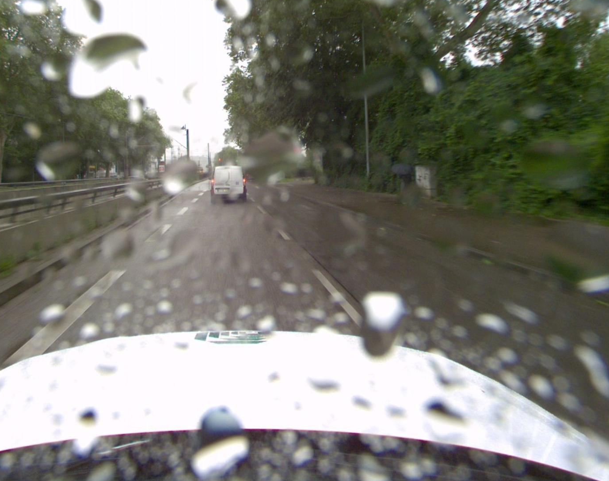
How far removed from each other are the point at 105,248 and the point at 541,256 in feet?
25.1

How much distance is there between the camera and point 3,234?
17.9 ft

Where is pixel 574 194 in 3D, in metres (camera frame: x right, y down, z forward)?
(6.41, -1.22, 11.87)

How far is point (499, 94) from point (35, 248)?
15.2 m

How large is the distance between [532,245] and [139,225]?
29.9 ft

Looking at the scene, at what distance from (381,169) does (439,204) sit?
8.55 metres

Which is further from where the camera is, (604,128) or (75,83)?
(75,83)

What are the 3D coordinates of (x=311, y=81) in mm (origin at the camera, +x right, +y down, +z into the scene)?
(377, -10508, 28184)

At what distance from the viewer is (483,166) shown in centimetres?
1547

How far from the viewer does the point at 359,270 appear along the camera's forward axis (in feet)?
22.7

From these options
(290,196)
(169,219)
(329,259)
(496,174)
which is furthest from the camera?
(290,196)

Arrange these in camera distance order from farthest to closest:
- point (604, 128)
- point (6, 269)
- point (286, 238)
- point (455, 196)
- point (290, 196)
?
point (290, 196) > point (455, 196) > point (604, 128) > point (286, 238) > point (6, 269)

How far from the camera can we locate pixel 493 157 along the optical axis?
14.7m

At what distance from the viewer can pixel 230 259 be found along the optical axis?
7.46 meters

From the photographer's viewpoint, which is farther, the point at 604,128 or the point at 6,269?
the point at 604,128

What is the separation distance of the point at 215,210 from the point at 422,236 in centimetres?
838

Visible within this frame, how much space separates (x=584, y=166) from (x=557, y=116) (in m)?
4.82

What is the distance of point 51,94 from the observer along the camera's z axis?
50899 mm

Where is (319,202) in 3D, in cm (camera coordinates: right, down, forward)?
(58, -185, 2082)

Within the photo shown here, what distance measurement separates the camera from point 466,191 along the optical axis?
57.3 feet

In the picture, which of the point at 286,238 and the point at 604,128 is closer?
the point at 286,238

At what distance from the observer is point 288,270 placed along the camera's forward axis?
670cm

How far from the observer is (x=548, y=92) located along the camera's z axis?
15509mm
